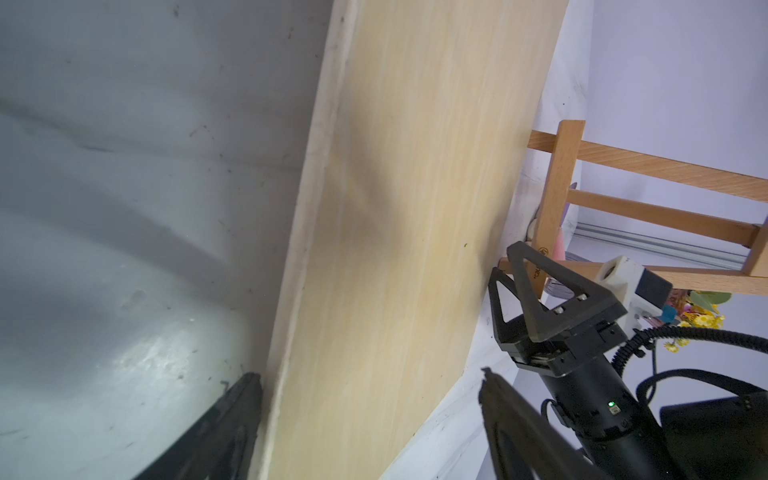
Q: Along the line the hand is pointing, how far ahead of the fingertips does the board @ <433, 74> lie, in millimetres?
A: Estimated 69 mm.
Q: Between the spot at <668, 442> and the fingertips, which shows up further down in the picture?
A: The spot at <668, 442> is further down in the picture.
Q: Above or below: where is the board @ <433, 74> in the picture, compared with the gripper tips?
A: The board @ <433, 74> appears above the gripper tips in the picture.
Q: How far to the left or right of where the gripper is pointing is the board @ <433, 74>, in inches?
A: 0.9 in right, approximately.
